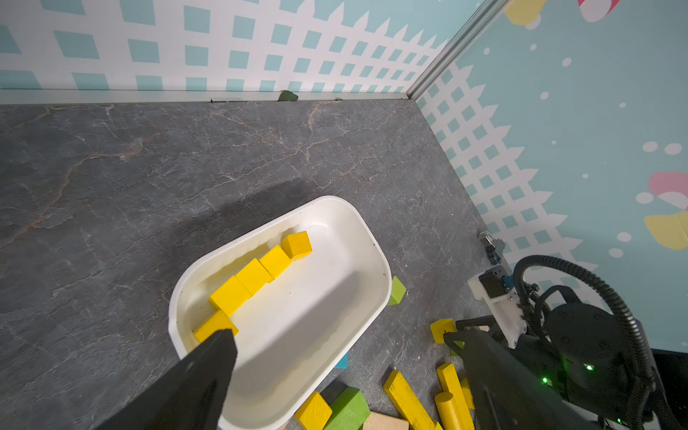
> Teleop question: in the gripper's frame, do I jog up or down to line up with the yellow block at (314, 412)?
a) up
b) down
b) down
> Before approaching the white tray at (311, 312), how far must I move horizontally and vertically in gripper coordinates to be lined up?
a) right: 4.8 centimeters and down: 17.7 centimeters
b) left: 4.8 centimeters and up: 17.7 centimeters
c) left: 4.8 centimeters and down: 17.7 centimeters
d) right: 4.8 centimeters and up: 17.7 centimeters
c) left: 4.8 centimeters and down: 17.7 centimeters
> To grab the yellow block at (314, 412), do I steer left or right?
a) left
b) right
a) left
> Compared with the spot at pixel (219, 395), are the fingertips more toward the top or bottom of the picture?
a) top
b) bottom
a) top
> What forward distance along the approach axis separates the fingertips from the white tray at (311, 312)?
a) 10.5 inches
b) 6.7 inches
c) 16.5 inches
b) 6.7 inches
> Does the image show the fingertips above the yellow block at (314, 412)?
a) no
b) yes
b) yes
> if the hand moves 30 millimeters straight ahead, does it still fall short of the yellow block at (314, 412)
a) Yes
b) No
a) Yes
